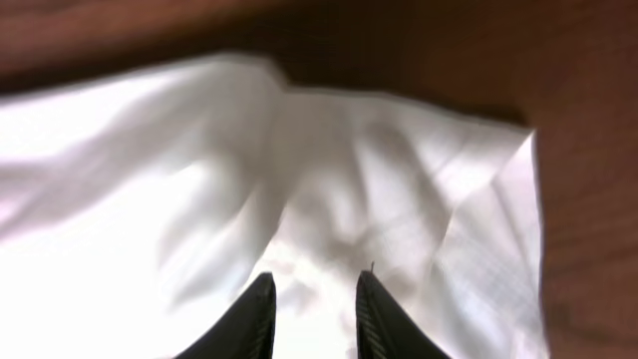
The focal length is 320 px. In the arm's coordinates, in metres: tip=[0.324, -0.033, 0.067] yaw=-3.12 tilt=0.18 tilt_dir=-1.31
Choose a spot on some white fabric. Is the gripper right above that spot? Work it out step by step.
White fabric: pixel (195, 176)
Going straight down, the gripper lands at: (322, 208)
Offset right in the image ≈ -0.065 m
Offset up in the image ≈ 0.016 m
Image right, in the arm's axes = (cos(yaw), sin(yaw)) = (cos(-3.12), sin(-3.12)) = (-1.000, -0.022)
Image up, in the arm's axes = (-sin(yaw), cos(yaw)) = (0.022, -1.000)
Move = offset right × image right + offset up × image up = -0.065 × (-1.000, -0.022) + 0.016 × (0.022, -1.000) = (0.065, -0.015) m
Goal = tip + move = (0.324, -0.033) + (0.065, -0.015) = (0.389, -0.048) m
Distance to move = √(0.065² + (-0.015)²) = 0.067 m
Lined up (within 0.02 m)? 0.067 ≥ 0.02, so no
